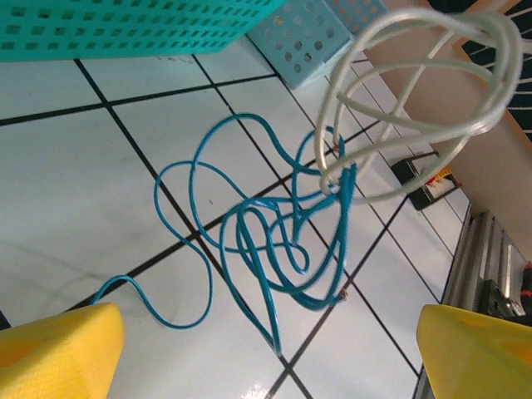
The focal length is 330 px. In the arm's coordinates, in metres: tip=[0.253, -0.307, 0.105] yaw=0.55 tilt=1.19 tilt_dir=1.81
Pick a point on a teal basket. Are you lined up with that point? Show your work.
Teal basket: at (39, 29)
Where the gripper would land if lowered straight down: (148, 365)
Error right in the image ≈ -0.099 m
Error up in the image ≈ 0.135 m
Image right, in the arm's axes = (cos(yaw), sin(yaw)) = (cos(0.55), sin(0.55)) = (0.853, 0.523)
Image up, in the arm's axes = (-sin(yaw), cos(yaw)) = (-0.523, 0.853)
Move = error right · image right + error up · image up = -0.099 · (0.853, 0.523) + 0.135 · (-0.523, 0.853) = (-0.155, 0.063) m
Goal = tip + move = (0.253, -0.307) + (-0.155, 0.063) = (0.098, -0.244) m
Length of the move = √((-0.155)² + 0.063²) = 0.167 m
Lined up (within 0.02 m)? 0.167 ≥ 0.02, so no
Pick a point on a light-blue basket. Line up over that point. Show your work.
Light-blue basket: at (305, 36)
Where the gripper would land if lowered straight down: (148, 365)
Error right in the image ≈ 0.070 m
Error up in the image ≈ 0.285 m
Image right, in the arm's axes = (cos(yaw), sin(yaw)) = (cos(0.55), sin(0.55)) = (0.853, 0.523)
Image up, in the arm's axes = (-sin(yaw), cos(yaw)) = (-0.523, 0.853)
Move = error right · image right + error up · image up = 0.070 · (0.853, 0.523) + 0.285 · (-0.523, 0.853) = (-0.089, 0.280) m
Goal = tip + move = (0.253, -0.307) + (-0.089, 0.280) = (0.164, -0.027) m
Length of the move = √((-0.089)² + 0.280²) = 0.294 m
Already lined up (within 0.02 m)? 0.294 ≥ 0.02, so no
